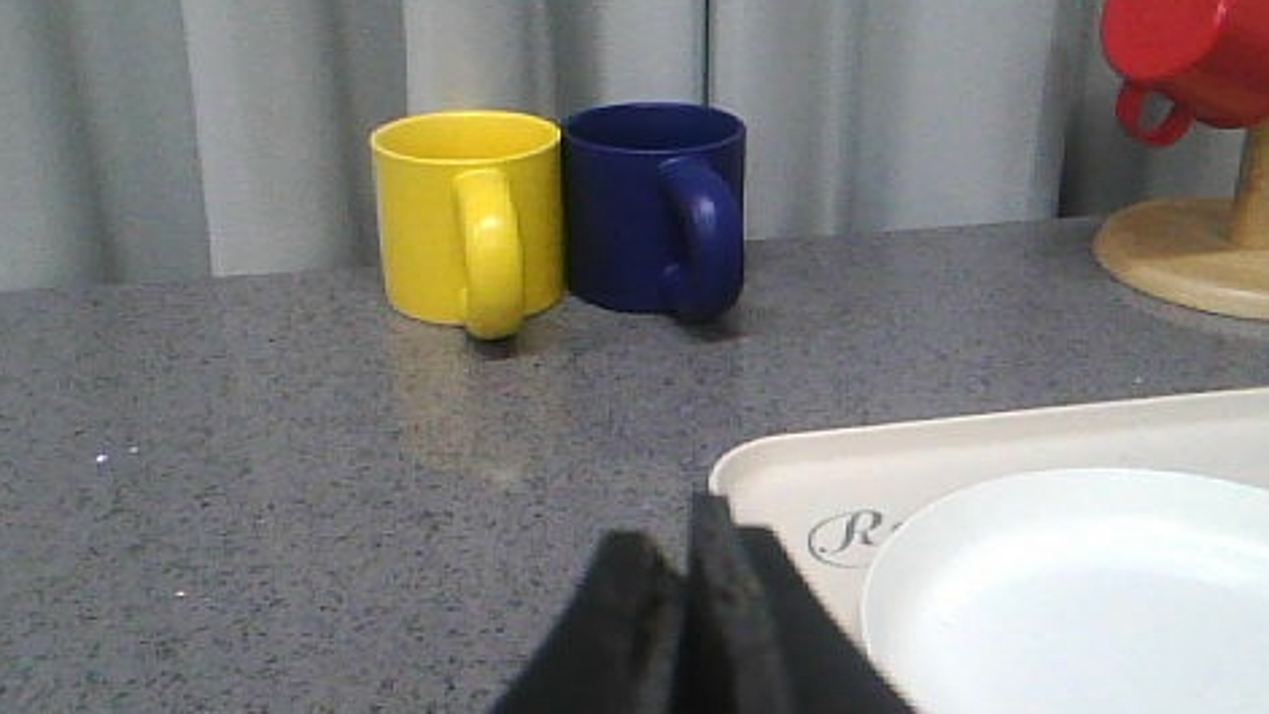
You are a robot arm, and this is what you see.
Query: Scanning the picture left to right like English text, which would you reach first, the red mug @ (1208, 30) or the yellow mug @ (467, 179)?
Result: the yellow mug
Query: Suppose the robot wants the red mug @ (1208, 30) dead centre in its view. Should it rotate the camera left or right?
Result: right
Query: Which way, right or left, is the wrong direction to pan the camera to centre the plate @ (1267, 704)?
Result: left
